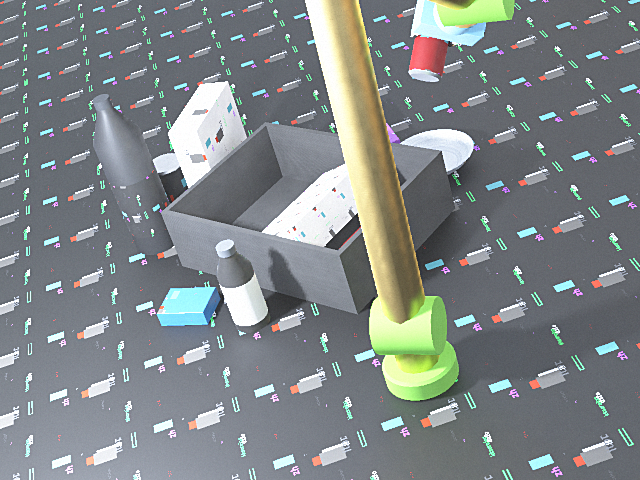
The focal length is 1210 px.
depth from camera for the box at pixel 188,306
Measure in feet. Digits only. 6.6
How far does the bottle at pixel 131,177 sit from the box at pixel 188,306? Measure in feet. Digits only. 0.9
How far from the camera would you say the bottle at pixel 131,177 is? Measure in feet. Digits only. 7.0
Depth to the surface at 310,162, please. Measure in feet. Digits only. 7.4
